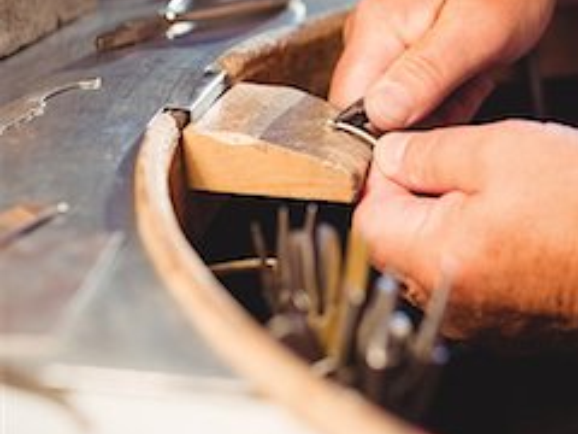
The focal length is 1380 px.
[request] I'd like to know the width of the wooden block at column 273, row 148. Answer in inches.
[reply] I'd put it at 2.0 in.
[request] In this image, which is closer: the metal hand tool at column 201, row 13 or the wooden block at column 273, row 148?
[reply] the wooden block
